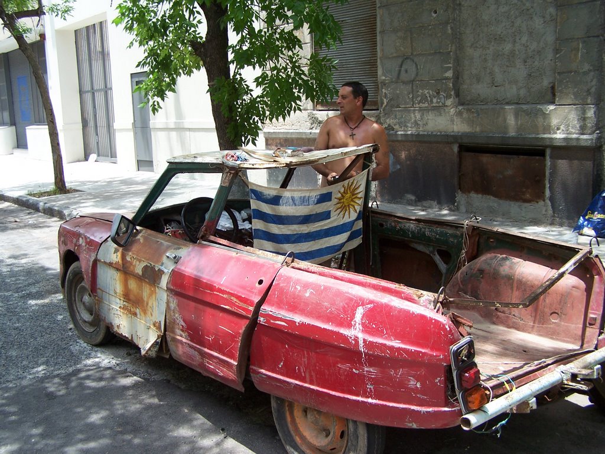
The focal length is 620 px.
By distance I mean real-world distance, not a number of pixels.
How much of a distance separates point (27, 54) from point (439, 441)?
11221 mm

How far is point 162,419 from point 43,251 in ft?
16.3

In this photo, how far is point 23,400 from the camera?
398cm

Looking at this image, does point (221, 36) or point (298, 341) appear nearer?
point (298, 341)

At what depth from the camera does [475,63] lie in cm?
813

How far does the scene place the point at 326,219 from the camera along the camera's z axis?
391cm

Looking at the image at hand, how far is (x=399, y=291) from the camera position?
2.80 metres

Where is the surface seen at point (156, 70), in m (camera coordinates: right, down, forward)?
(-1.62, -1.75, 6.91)

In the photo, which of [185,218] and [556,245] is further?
[185,218]

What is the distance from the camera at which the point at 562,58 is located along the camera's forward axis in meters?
7.14

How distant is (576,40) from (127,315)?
229 inches

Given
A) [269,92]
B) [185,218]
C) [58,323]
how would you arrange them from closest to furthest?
[185,218] → [58,323] → [269,92]

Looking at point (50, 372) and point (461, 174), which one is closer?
point (50, 372)

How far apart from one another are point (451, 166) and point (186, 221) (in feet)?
16.9

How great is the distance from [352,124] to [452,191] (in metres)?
3.77

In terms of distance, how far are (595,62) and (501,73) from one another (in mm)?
1247

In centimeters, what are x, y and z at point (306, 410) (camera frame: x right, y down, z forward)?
(2, 93, 313)

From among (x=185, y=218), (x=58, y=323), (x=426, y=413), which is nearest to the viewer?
(x=426, y=413)

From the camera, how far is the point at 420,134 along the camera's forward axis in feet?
28.5

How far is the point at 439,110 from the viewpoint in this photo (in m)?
8.47

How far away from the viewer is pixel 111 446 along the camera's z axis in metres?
3.41

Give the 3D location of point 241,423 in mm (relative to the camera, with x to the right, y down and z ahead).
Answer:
(-354, 1148, 3623)

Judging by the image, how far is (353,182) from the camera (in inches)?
157
